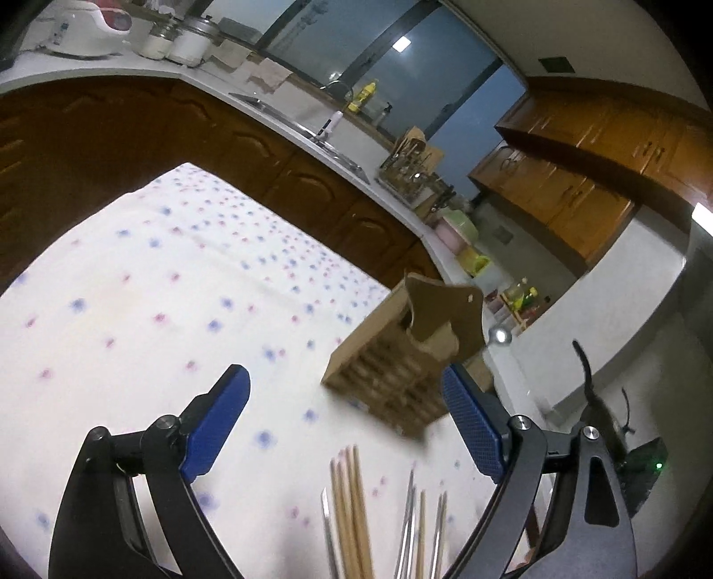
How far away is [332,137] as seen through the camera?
146.8cm

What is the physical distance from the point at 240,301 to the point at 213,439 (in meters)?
0.239

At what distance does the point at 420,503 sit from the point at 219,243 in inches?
16.30

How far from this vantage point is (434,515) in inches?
9.37

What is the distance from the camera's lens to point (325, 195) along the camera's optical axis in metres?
1.175

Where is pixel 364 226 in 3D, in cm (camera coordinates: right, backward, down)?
(10.2, -126.5, -30.9)

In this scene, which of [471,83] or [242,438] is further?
[471,83]

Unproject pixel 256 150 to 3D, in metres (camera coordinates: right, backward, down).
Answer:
(-0.373, -1.039, -0.615)

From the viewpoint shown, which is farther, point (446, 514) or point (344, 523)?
point (446, 514)

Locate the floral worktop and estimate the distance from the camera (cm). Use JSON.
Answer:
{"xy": [133, 321], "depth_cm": 18.7}

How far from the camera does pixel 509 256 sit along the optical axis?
1414mm

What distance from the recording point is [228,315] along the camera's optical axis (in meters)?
0.274

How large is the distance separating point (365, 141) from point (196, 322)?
1.593 metres

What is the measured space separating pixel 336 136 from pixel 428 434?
63.26 inches

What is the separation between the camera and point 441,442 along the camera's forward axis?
349mm

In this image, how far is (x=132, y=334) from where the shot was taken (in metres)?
0.179

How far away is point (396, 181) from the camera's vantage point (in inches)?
58.57

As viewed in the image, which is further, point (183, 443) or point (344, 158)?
point (344, 158)
